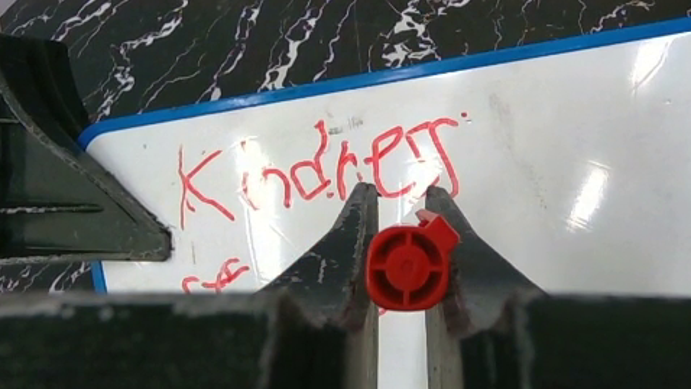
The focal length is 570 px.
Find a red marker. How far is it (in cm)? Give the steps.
Location: (409, 266)
Opposite edges: (368, 251), (449, 270)
Size in pixels = sqrt((449 - 368)^2 + (270 - 251)^2) = 83 px
True size ≈ 1.4 cm
Distance from the camera = focal length * true size / size in pixels = 570 * 1.4 / 83 = 9.6 cm
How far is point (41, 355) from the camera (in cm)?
3.2
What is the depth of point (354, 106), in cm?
24.4
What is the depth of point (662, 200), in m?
0.223
